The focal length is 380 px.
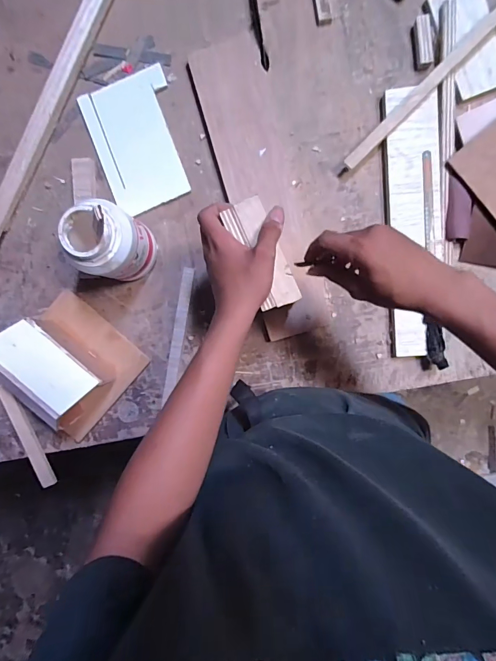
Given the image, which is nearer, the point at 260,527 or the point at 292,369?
the point at 260,527

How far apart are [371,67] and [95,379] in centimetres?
63.2

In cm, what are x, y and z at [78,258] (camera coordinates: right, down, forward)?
(-21.2, -8.9, 46.8)

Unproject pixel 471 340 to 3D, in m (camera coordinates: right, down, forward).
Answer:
(0.207, 0.009, 0.349)

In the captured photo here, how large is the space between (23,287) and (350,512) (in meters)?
0.624

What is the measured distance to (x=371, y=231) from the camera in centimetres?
37.4

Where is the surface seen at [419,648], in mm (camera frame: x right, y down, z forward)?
(77, 142, 166)

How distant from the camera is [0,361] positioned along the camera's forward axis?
50.0cm

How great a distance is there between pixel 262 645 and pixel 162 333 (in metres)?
0.493

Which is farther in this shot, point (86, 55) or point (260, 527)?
point (86, 55)

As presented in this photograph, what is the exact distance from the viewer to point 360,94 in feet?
1.936

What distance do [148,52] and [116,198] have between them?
0.767ft

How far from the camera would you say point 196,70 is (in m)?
0.587

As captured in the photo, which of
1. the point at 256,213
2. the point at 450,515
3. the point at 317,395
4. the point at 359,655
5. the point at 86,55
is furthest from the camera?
the point at 86,55

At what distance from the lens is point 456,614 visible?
180 mm

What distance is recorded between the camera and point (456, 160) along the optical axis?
568mm

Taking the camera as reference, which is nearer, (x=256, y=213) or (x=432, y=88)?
(x=256, y=213)

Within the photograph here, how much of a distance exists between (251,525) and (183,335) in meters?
0.382

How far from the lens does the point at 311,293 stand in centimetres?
59.3

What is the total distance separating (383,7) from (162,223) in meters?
0.470

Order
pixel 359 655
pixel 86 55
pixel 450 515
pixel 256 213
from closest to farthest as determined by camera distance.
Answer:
1. pixel 359 655
2. pixel 450 515
3. pixel 256 213
4. pixel 86 55

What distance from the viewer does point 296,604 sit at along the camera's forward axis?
0.199 m

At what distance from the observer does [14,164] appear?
0.603 meters
